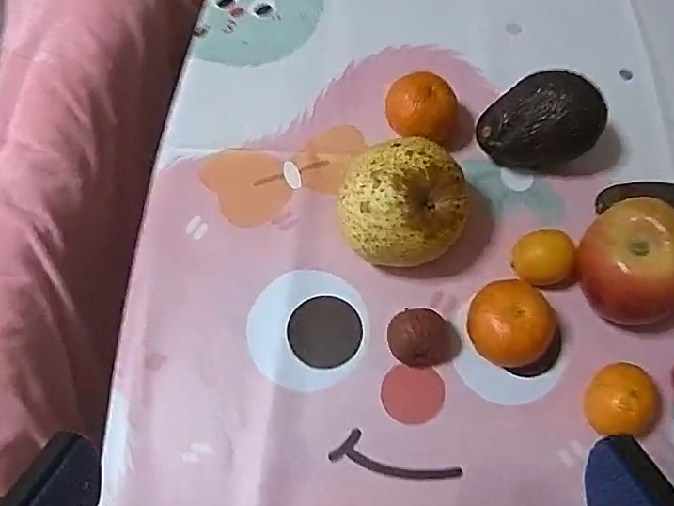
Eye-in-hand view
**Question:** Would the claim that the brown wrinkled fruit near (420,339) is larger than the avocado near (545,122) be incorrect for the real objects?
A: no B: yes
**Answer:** B

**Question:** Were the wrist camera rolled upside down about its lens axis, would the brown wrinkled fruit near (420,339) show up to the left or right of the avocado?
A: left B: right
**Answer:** B

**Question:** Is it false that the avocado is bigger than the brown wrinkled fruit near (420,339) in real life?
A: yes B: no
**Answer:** B

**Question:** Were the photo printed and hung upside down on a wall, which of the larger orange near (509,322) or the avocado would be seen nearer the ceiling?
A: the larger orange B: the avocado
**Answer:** A

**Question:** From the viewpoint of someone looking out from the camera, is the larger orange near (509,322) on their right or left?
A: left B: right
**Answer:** B

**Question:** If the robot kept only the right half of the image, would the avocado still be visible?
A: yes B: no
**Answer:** A

